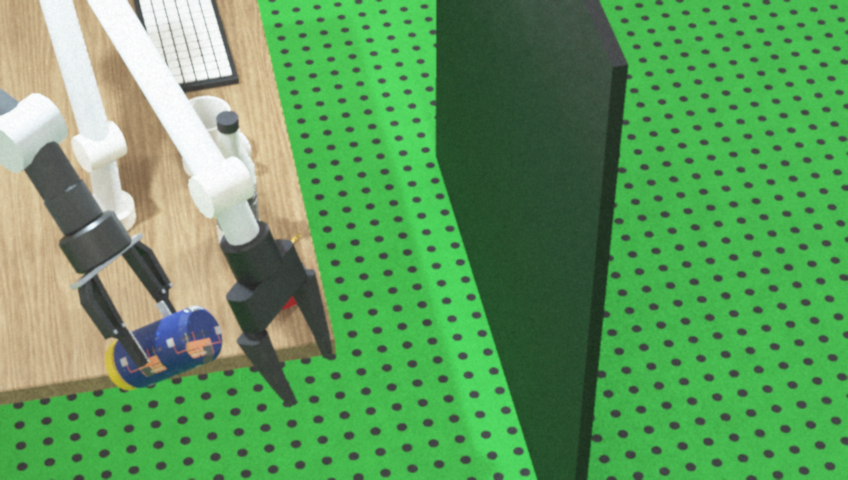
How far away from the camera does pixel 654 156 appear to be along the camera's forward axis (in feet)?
11.98

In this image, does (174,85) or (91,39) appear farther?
(91,39)

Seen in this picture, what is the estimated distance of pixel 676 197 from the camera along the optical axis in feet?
11.70

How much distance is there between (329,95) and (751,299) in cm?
100.1

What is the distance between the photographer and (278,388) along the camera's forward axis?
2.20 meters

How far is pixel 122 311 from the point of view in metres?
2.48

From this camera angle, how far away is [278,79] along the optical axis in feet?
12.56

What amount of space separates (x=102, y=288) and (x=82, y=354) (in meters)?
0.53

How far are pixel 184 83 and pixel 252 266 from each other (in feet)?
2.47

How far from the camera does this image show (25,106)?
6.235 ft

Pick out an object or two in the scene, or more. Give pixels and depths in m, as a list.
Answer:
- keyboard (189, 41): 2.876 m

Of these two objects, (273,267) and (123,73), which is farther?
(123,73)

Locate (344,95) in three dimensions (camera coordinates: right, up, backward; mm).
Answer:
(-167, 303, -3790)

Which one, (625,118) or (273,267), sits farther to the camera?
(625,118)

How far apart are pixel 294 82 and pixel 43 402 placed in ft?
3.17

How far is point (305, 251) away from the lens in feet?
8.41

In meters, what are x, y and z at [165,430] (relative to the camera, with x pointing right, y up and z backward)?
(-0.450, -0.332, -3.150)

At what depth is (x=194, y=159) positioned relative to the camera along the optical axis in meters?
2.09
